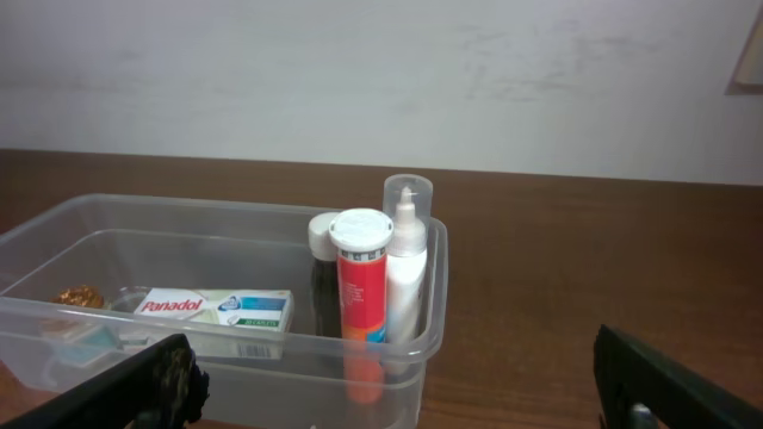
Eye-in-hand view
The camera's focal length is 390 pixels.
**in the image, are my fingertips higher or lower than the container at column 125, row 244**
lower

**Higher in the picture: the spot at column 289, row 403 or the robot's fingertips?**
the robot's fingertips

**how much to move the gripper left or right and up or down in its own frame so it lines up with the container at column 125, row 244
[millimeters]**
233 millimeters to the left, 102 millimeters down

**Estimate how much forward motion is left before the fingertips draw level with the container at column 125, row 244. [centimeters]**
24 centimeters

